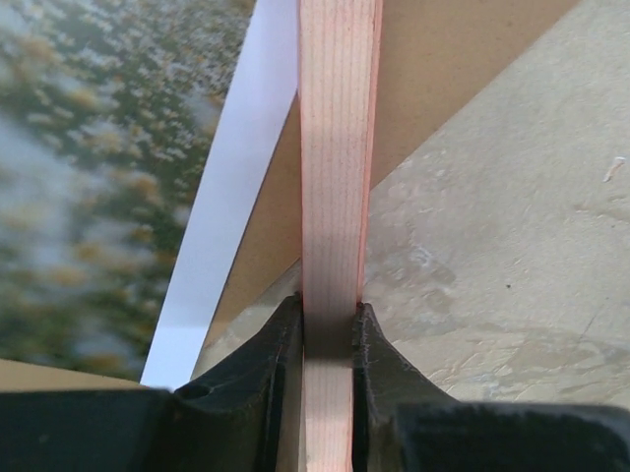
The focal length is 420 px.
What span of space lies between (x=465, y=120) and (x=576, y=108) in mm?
36

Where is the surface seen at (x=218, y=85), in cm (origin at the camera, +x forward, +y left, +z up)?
(11.1, 2.5, 3.9)

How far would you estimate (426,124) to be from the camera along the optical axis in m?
0.122

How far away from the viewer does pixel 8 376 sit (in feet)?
0.505

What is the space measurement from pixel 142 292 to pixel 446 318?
111 mm

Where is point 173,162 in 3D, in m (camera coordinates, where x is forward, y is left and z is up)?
(0.120, 0.039, 0.020)

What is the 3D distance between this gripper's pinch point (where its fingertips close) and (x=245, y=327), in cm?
3.2

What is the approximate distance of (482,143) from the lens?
0.127 meters

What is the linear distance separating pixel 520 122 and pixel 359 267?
6.6cm

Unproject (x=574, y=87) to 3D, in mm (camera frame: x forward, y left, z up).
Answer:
(120, -78, 45)

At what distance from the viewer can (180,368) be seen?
16.1 cm

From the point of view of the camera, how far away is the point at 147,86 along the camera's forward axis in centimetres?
11.0

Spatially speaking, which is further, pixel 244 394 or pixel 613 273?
pixel 613 273

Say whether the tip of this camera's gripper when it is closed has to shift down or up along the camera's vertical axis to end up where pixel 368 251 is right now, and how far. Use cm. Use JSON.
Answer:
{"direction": "up", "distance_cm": 2.0}

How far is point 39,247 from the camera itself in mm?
131

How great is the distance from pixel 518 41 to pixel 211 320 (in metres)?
0.130

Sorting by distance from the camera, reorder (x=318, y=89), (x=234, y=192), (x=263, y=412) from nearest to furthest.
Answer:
(x=263, y=412), (x=318, y=89), (x=234, y=192)

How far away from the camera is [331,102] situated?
101mm

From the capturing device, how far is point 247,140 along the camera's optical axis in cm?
11.8

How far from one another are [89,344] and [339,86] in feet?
0.400

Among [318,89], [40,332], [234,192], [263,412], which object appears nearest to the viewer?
[263,412]

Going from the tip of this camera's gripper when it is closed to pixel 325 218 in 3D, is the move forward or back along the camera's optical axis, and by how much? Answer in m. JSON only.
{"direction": "back", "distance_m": 0.034}

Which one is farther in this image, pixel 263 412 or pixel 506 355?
pixel 506 355

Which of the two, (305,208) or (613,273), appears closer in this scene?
(305,208)

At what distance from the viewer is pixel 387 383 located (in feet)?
0.253

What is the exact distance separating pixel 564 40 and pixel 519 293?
91 millimetres

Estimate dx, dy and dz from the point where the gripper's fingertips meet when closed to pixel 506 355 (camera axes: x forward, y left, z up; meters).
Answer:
(0.029, -0.078, -0.027)
